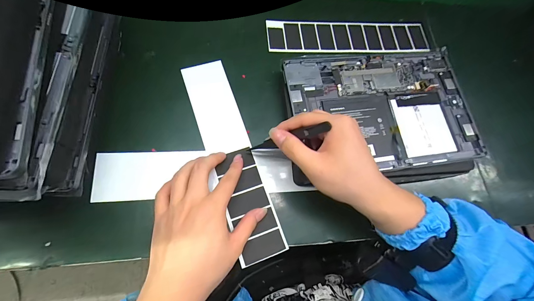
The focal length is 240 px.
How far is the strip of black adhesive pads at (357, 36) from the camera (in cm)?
39.3
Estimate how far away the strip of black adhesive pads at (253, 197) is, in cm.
29.5
